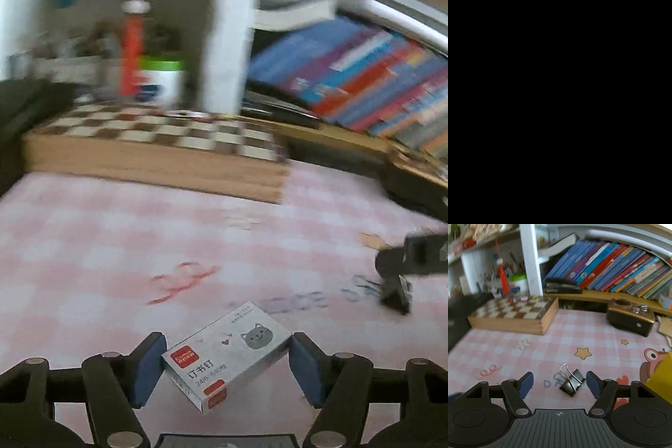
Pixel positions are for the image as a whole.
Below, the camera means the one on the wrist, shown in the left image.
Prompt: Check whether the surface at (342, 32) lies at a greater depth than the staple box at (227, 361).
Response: yes

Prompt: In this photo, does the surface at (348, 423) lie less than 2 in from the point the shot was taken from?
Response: no

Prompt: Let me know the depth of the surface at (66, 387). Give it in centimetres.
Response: 8.4 cm.

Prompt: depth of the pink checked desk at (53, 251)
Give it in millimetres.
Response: I'd say 248 mm.

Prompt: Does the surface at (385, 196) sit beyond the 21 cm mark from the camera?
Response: yes

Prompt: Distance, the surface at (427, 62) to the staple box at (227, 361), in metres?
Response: Looks like 0.583 m.

